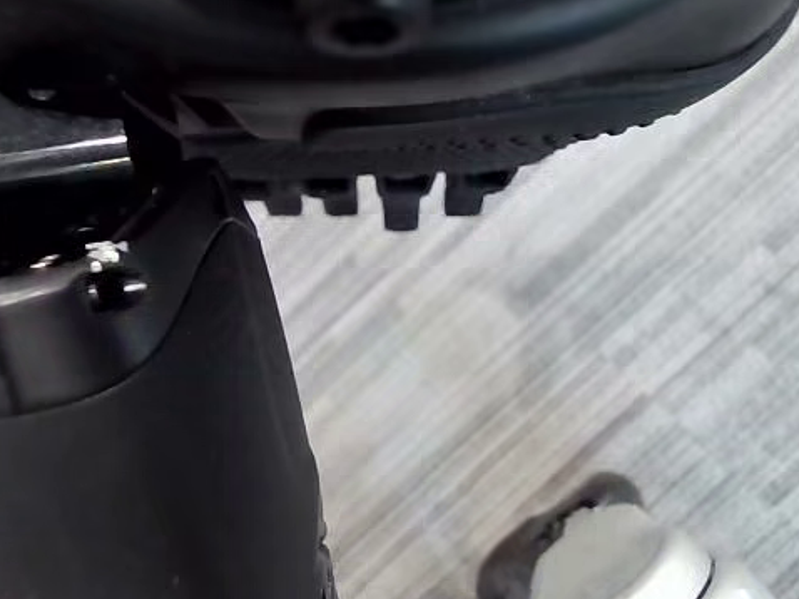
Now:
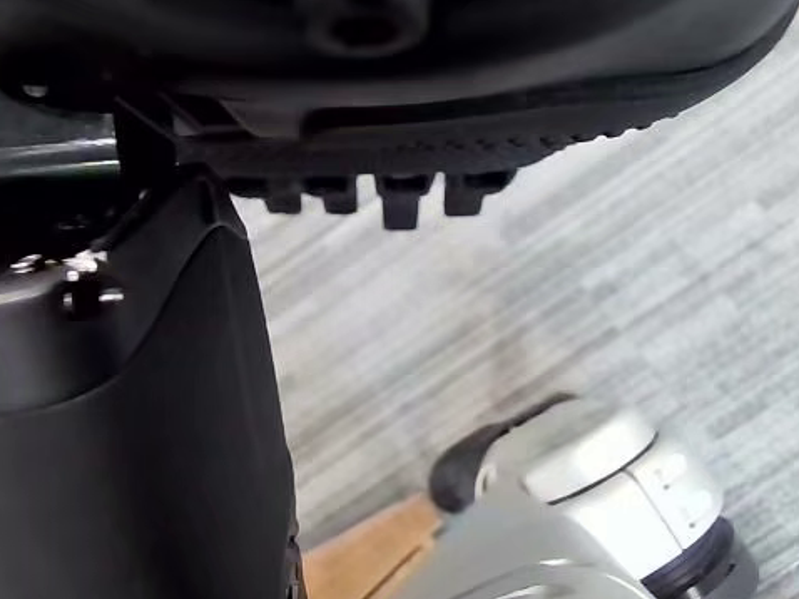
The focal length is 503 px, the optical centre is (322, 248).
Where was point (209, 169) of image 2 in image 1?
on the gripper
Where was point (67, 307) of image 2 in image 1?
on the gripper
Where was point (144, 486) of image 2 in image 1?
on the gripper
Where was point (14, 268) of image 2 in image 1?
on the gripper
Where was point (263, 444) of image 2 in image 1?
on the gripper
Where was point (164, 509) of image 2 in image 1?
on the gripper
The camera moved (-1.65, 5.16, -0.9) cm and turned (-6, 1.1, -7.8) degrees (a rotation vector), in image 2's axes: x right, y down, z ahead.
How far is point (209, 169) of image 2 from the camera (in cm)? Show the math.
Same point in image 1: it moves with the camera, so can't triangulate
Depth by eye: about 6.6 cm
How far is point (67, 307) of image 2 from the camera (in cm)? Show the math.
Same point in image 1: it moves with the camera, so can't triangulate
Depth by eye: about 4.3 cm
